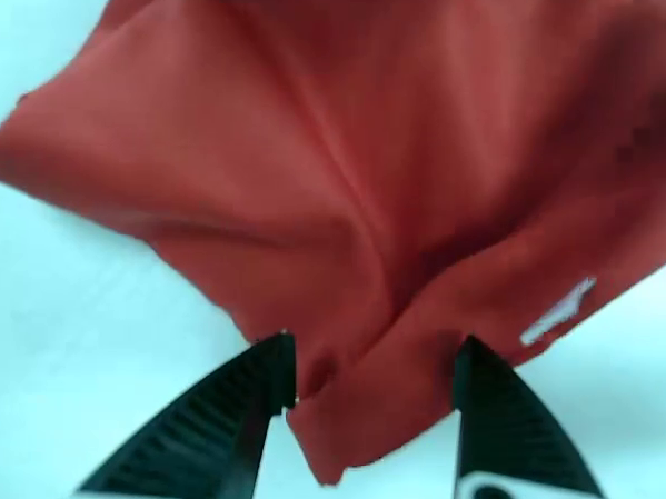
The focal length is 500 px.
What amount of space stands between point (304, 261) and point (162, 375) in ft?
0.245

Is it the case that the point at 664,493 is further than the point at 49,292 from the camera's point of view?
Yes

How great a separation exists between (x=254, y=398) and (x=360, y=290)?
63 millimetres

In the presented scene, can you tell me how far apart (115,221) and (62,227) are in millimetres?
21

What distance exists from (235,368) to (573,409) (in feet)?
0.487

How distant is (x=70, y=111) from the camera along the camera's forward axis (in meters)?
0.124

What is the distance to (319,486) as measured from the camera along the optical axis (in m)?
0.216

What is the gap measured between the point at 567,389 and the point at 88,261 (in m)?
0.177

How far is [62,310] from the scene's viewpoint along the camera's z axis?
0.170m

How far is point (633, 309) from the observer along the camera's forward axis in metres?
0.174

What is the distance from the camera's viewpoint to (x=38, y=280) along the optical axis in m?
0.164

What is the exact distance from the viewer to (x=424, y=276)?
6.24 inches

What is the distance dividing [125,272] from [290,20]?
0.094m

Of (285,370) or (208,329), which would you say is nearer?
(285,370)

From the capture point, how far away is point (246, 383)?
0.337 ft

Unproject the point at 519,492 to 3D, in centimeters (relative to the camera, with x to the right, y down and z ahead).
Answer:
(2.8, 3.6, 7.5)

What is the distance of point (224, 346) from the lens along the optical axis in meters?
0.178

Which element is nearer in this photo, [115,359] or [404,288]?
[404,288]

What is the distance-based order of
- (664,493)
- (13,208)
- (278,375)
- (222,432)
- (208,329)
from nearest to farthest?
(222,432) → (278,375) → (13,208) → (208,329) → (664,493)

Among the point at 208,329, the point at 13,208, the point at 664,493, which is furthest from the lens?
the point at 664,493

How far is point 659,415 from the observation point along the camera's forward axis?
7.83 inches

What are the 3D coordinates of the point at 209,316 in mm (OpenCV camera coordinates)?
(-42, 23, 172)

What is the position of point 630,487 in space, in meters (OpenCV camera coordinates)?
(0.131, 0.105, 0.221)
